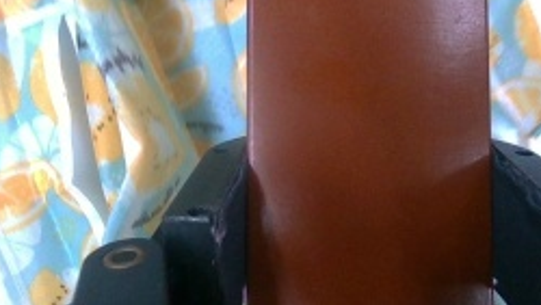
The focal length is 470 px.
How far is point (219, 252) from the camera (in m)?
0.072
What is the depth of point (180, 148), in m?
0.190
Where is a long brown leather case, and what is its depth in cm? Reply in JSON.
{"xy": [368, 280], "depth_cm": 8.7}
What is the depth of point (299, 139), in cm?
9.0
